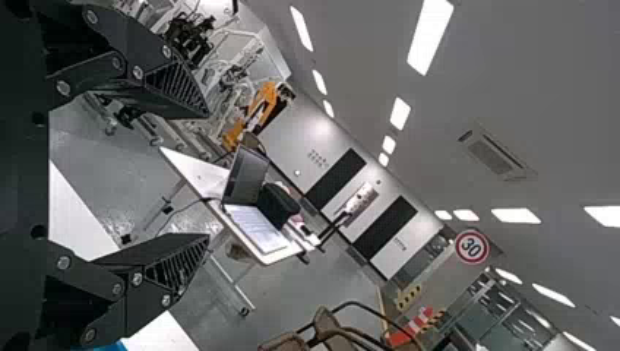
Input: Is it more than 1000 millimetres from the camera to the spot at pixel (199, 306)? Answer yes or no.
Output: Yes.
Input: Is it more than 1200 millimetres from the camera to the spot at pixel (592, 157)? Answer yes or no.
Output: Yes.
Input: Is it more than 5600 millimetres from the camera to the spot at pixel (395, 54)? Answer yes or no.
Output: No.
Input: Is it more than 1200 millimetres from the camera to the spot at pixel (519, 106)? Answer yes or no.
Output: Yes.
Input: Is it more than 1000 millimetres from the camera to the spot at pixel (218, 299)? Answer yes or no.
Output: Yes.
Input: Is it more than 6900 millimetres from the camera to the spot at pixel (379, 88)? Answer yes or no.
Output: No.
